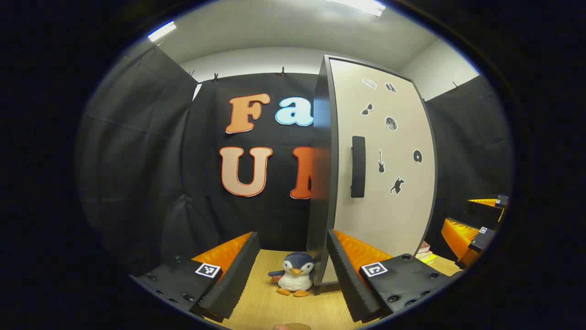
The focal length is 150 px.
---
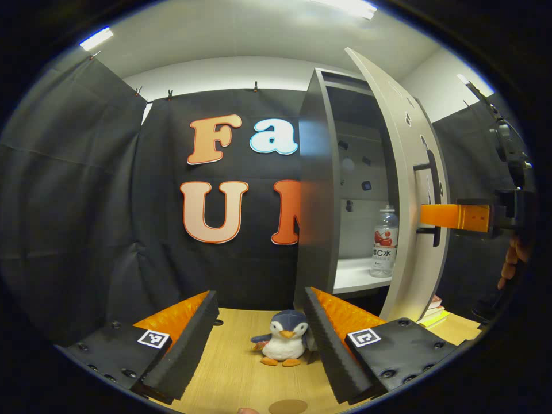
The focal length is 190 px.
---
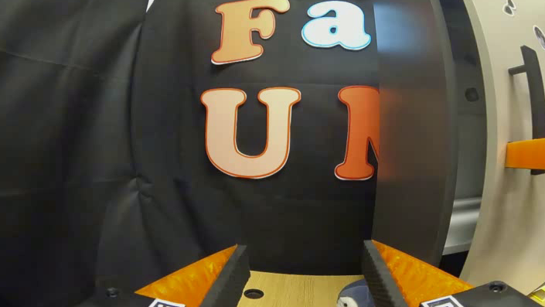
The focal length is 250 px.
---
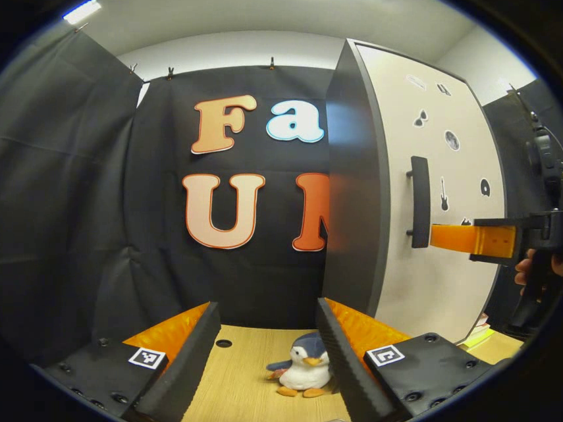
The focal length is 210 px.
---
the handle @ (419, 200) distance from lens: 10 inches.
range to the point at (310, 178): 28 inches.
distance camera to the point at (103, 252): 21 inches.
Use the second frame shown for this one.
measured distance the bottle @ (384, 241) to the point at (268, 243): 18 inches.
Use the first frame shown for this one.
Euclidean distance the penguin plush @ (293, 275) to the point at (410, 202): 17 inches.
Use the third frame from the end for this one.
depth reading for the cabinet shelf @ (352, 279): 15 inches.
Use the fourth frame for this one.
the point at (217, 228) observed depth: 28 inches.
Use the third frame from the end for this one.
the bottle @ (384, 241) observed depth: 15 inches.
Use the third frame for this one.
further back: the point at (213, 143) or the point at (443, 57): The point at (213, 143).
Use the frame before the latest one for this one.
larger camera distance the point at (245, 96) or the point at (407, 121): The point at (245, 96).
